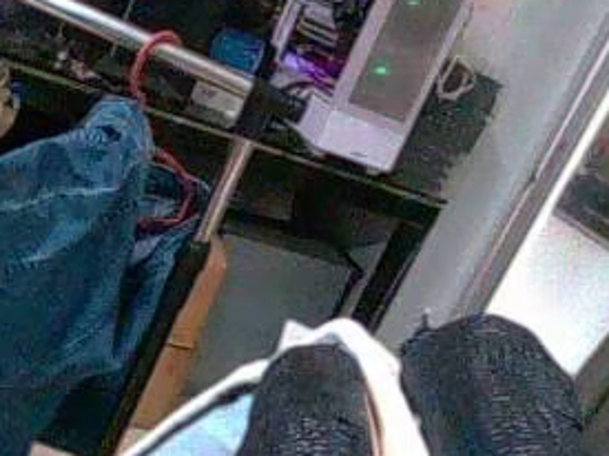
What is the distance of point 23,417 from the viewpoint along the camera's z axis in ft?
3.050

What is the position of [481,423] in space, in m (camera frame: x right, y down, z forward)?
(0.015, 0.016, 0.073)

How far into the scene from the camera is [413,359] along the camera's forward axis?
0.092 m

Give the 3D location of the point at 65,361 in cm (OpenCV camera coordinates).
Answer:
(-24.1, 13.6, 89.7)

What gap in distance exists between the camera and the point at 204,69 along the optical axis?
0.912 metres

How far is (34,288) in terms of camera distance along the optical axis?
830 millimetres

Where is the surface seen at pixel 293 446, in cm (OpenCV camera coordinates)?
(-0.1, 1.8, 7.2)

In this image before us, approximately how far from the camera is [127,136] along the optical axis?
848 mm

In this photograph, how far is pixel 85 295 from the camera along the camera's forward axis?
0.883 metres

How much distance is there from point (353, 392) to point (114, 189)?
2.559ft

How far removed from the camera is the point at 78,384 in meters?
1.000

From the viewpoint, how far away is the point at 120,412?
96.9 cm

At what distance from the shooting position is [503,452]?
0.227ft
